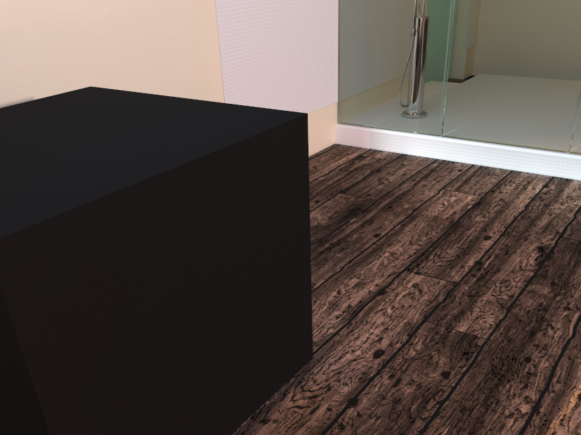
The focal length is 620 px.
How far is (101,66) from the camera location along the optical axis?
236 centimetres

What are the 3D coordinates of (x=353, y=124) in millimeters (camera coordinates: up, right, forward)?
(574, 390, 3900)

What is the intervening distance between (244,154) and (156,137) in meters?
0.20

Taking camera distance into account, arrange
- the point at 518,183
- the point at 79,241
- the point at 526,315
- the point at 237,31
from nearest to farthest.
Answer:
the point at 79,241
the point at 526,315
the point at 237,31
the point at 518,183

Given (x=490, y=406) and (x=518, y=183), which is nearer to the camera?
(x=490, y=406)

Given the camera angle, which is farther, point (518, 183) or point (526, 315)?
point (518, 183)

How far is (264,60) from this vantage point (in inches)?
126

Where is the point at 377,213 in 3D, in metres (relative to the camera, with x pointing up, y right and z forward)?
(0.02, 0.41, 2.93)

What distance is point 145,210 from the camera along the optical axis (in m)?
1.15

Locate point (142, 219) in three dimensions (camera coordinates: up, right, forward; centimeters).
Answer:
(0, -27, 115)

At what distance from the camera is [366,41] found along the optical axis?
12.0 ft

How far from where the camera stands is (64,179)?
115 centimetres

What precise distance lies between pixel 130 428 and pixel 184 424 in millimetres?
186

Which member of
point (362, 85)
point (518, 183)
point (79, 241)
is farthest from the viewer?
point (362, 85)

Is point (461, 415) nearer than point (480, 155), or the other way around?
point (461, 415)

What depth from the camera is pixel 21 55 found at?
2.08m

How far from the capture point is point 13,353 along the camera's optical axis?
3.33ft

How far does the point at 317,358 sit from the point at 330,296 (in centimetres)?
38

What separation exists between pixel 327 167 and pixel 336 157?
187 mm

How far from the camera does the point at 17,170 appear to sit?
1.20 meters

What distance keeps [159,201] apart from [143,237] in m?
0.08

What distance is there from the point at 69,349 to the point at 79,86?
1469 millimetres

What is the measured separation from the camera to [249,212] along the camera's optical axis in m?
1.43
